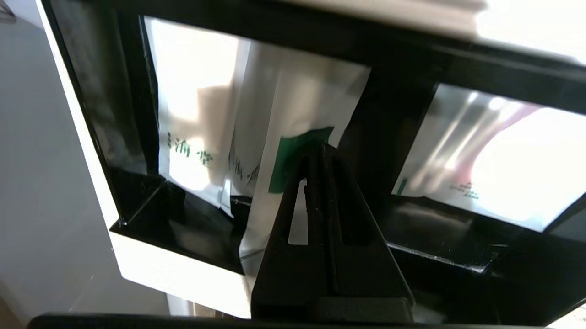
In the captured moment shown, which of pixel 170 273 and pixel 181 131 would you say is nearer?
pixel 181 131

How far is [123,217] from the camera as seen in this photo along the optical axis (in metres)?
0.160

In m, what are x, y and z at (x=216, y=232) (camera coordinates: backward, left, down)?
(-0.167, 0.043, 0.036)

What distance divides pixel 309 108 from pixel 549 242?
12.2cm

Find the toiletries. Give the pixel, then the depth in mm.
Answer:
(275, 151), 121 mm

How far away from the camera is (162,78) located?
12.7cm

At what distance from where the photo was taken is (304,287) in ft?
0.236

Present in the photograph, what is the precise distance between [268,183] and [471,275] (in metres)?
0.128

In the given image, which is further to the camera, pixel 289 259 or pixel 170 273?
pixel 170 273

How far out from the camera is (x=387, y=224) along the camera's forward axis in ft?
0.533

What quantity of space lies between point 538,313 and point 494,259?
0.109 feet

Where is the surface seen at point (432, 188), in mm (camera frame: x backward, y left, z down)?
(-135, -63, 9)

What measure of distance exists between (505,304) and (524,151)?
0.276 ft

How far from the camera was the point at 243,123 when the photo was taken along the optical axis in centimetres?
12.7

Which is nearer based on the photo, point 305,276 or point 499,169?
point 305,276

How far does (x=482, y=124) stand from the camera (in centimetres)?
11.0

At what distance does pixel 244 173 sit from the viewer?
14.1 cm

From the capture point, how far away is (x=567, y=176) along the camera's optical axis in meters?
0.113
